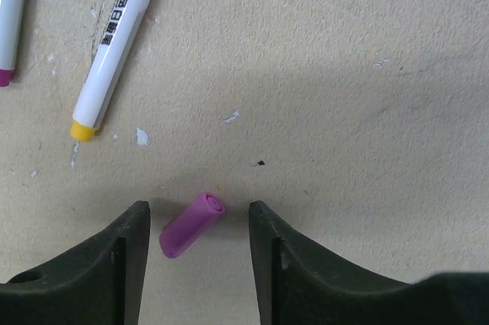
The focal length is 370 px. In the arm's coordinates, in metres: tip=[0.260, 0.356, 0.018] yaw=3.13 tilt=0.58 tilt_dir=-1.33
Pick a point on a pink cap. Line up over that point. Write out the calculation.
Pink cap: at (202, 212)
Going straight down, the gripper lands at: (199, 209)
Error right in the picture ≈ 0.002 m
Error up in the picture ≈ -0.001 m
Picture right, in the arm's axes = (cos(yaw), sin(yaw)) = (cos(3.13), sin(3.13)) = (-1.000, 0.012)
Picture up, in the arm's axes = (-sin(yaw), cos(yaw)) = (-0.012, -1.000)
Move = error right × picture right + error up × picture up = 0.002 × (-1.000, 0.012) + (-0.001) × (-0.012, -1.000) = (-0.002, 0.001) m
Goal = tip + move = (0.260, 0.356) + (-0.002, 0.001) = (0.258, 0.357) m
Length of the move = √((-0.002)² + 0.001²) = 0.002 m
Lined up before the move (within 0.02 m)? 0.002 < 0.02, so yes
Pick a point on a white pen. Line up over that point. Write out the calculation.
White pen: at (98, 79)
Going straight down, the gripper lands at: (199, 209)
Error right in the picture ≈ -0.034 m
Error up in the picture ≈ 0.053 m
Picture right, in the arm's axes = (cos(yaw), sin(yaw)) = (cos(3.13), sin(3.13)) = (-1.000, 0.012)
Picture up, in the arm's axes = (-sin(yaw), cos(yaw)) = (-0.012, -1.000)
Move = error right × picture right + error up × picture up = -0.034 × (-1.000, 0.012) + 0.053 × (-0.012, -1.000) = (0.033, -0.053) m
Goal = tip + move = (0.260, 0.356) + (0.033, -0.053) = (0.293, 0.303) m
Length of the move = √(0.033² + (-0.053)²) = 0.062 m
Lined up before the move (within 0.02 m)? 0.062 ≥ 0.02, so no
